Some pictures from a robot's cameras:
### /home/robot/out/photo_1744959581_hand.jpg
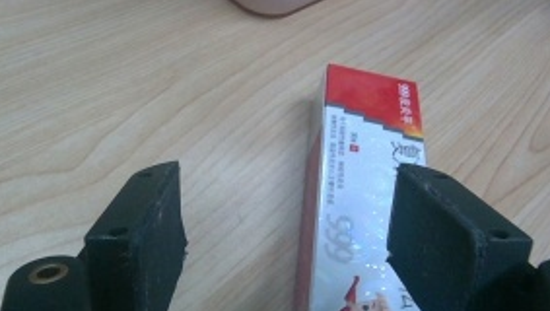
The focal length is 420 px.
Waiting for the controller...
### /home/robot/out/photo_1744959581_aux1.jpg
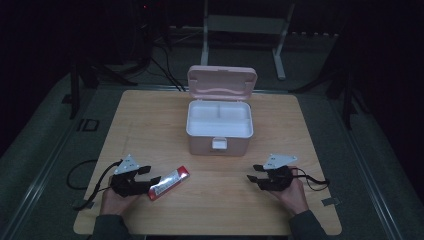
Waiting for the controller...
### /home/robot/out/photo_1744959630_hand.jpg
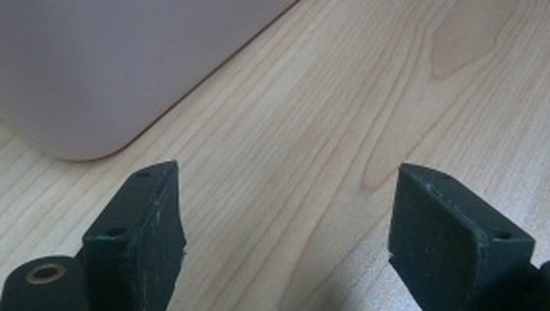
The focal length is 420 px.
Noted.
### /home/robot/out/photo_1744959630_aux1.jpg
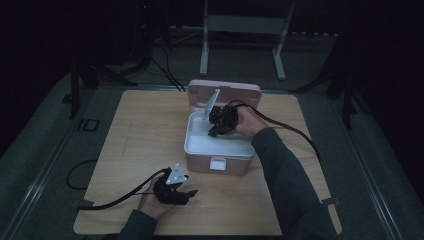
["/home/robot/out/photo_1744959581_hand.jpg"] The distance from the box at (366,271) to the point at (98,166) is 0.107 m.
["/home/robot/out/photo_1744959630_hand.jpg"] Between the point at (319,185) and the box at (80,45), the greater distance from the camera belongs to the point at (319,185).
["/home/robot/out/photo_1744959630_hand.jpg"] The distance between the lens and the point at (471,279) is 0.072 m.
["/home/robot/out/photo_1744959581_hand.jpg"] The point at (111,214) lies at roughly 0.075 m from the camera.
